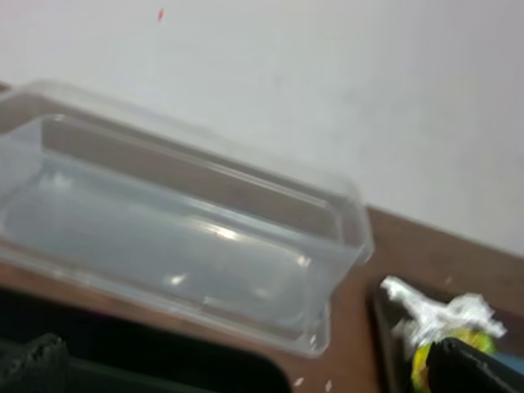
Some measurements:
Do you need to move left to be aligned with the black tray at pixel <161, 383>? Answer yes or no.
yes
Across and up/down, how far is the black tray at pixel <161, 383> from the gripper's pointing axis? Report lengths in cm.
You'd move 5.8 cm left and 14.2 cm down.
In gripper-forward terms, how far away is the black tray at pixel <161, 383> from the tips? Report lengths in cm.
Around 11.8 cm forward.
